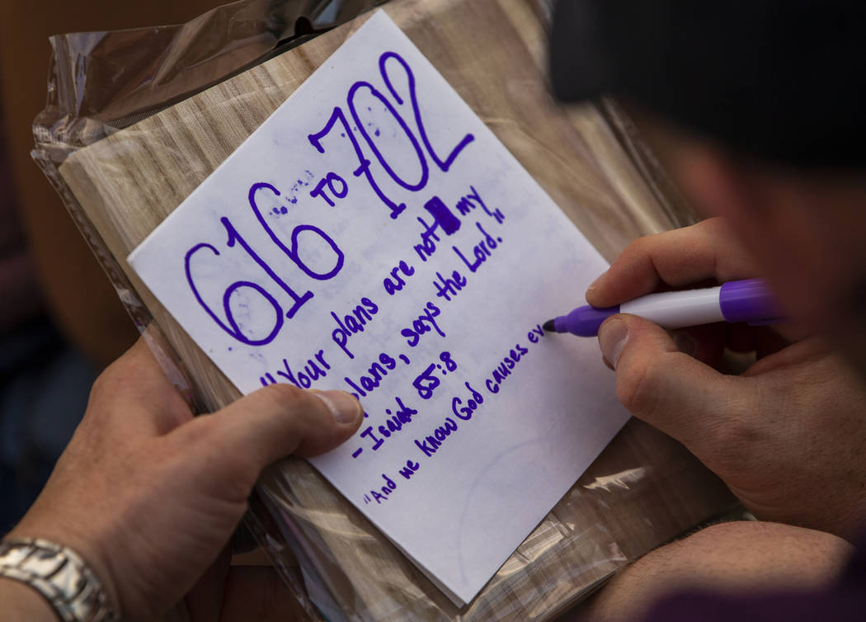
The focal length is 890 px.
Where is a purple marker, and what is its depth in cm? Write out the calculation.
Location: (682, 308)
Endpoints: (543, 324), (774, 299)
Size in the image = √((774 − 543)² + (324 − 299)²) = 232 px
Actual size ≈ 8.7 cm
Depth = focal length × actual size / size in the image = 890 × 8.7 / 232 = 33.4 cm
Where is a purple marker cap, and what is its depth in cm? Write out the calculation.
Location: (748, 303)
Endpoints: (719, 294), (782, 313)
Size in the image = √((782 − 719)² + (313 − 294)²) = 66 px
Actual size ≈ 2.4 cm
Depth = focal length × actual size / size in the image = 890 × 2.4 / 66 = 32.4 cm
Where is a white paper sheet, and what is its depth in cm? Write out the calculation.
Location: (398, 301)
Endpoints: (286, 102), (533, 527)
Size in the image = √((533 − 286)² + (527 − 102)²) = 492 px
Actual size ≈ 18.4 cm
Depth = focal length × actual size / size in the image = 890 × 18.4 / 492 = 33.3 cm
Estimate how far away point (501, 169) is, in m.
0.357
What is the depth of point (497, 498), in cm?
33.4
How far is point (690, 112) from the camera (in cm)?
22.4
